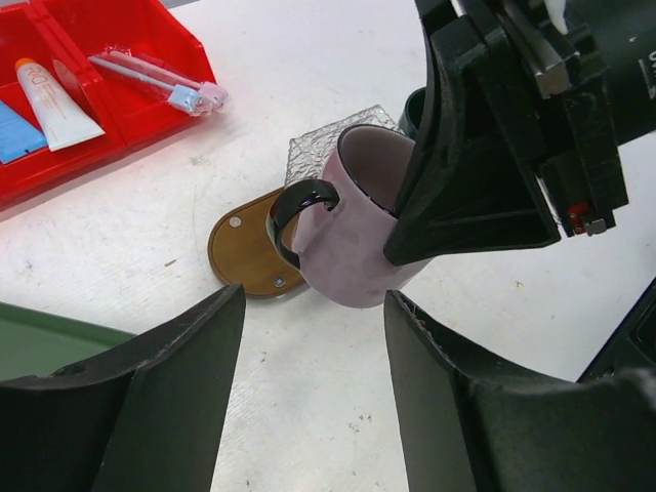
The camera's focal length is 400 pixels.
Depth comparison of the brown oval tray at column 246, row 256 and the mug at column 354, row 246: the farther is the brown oval tray.
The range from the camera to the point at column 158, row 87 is seventeen inches.
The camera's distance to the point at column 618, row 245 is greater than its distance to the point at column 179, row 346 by seventeen inches.
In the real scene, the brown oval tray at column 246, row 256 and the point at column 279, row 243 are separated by seven inches, point to point.
